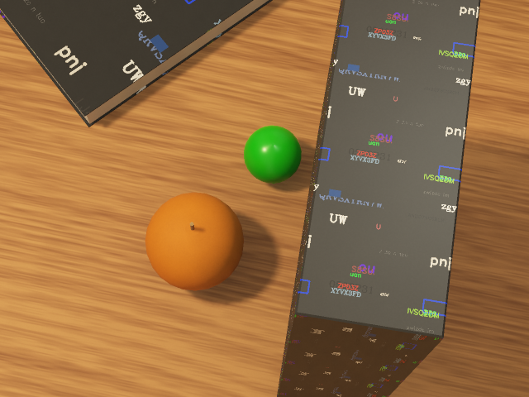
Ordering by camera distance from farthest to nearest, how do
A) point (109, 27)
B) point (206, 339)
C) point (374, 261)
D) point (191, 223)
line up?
1. point (109, 27)
2. point (206, 339)
3. point (191, 223)
4. point (374, 261)

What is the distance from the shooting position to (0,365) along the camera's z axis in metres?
0.708

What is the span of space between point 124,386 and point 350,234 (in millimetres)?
341

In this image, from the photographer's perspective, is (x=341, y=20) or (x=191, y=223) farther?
(x=191, y=223)

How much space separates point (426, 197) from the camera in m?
0.414

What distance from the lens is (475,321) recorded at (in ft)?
2.372

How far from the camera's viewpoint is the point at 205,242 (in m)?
0.677

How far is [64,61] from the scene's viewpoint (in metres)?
0.754

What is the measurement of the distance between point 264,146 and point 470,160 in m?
0.152

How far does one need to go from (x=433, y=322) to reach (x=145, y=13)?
435 millimetres

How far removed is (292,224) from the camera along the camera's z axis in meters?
0.742

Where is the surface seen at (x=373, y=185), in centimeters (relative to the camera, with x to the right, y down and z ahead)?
(4.2, -0.5, 41.5)

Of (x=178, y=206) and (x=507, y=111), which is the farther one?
(x=507, y=111)

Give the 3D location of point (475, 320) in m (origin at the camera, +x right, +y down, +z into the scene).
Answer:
(0.143, 0.082, 0.723)

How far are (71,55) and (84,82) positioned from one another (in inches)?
0.90

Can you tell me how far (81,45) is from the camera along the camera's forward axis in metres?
0.758

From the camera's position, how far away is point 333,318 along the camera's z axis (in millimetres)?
398

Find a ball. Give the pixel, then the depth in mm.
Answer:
(272,154), 716 mm
